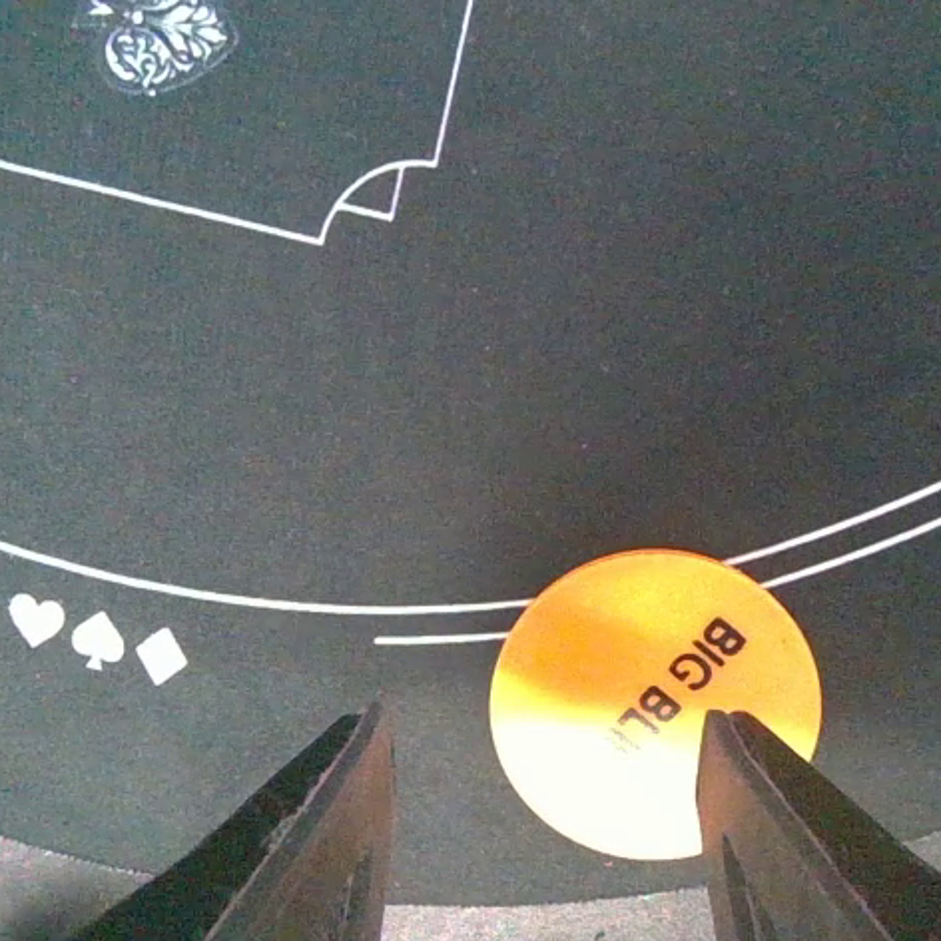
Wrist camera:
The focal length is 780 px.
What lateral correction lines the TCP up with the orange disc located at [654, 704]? Right: 16 millimeters.
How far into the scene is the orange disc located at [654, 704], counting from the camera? 114 millimeters.
